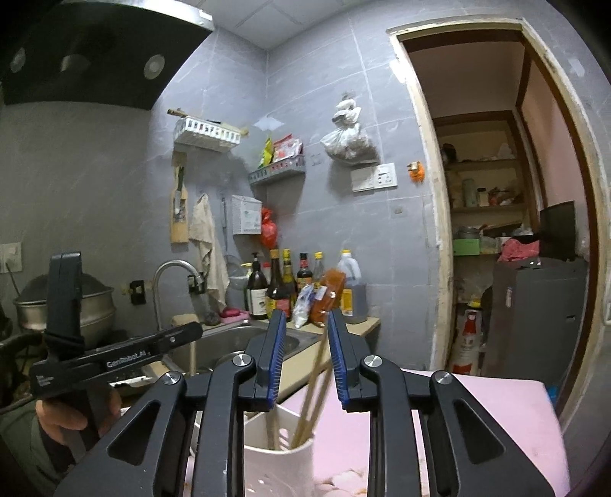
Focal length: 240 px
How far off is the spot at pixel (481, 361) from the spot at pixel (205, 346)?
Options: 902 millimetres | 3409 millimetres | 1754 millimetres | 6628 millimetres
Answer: 1754 millimetres
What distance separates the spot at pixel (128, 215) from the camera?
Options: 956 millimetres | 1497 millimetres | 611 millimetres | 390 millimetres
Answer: 611 millimetres
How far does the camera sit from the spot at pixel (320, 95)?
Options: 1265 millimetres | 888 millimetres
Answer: 888 millimetres
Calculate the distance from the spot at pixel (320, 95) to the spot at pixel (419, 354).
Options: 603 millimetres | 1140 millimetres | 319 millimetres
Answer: 1140 millimetres
